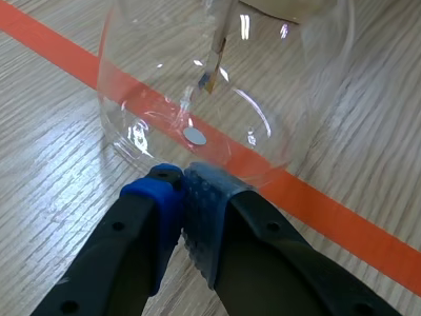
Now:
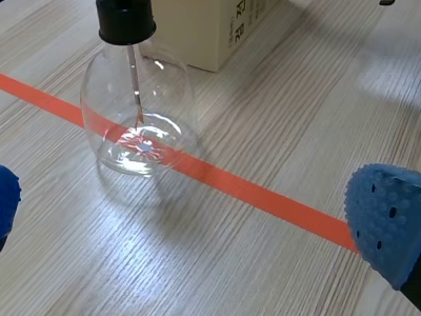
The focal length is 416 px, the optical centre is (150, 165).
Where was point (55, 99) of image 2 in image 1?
[29, 20]
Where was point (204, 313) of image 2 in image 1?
out of view
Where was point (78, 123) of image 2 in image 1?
[71, 69]
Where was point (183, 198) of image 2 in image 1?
hidden
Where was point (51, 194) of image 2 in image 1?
[6, 204]
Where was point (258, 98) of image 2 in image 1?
[378, 82]
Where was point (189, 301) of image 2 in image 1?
out of view
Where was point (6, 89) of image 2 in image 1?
out of view
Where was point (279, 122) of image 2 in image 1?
[420, 130]
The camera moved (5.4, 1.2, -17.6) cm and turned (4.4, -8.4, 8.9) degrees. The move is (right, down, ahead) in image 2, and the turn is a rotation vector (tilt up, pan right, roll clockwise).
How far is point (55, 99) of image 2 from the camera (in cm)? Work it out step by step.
In image 1: (29, 20)
Lens distortion: small
With the camera's turn undone = (29, 20) rotated by (-4.4, 8.4, -8.9) degrees = (77, 74)
Disparity in y = 74 − 99 = -25 px
Pixels from centre = 74 − 165 = -91 px
Depth = (focal length × move down − pixels from centre × move ahead) ÷ disparity = (416 × 1.2 − (-91) × (-17.6)) ÷ (-25) = (499.2 − 1601.6) ÷ (-25) = -1102.4 ÷ (-25) = 44.1 cm
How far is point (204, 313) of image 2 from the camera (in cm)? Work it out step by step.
In image 1: out of view, so can't triangulate
Estimated depth ≈ 26.8 cm
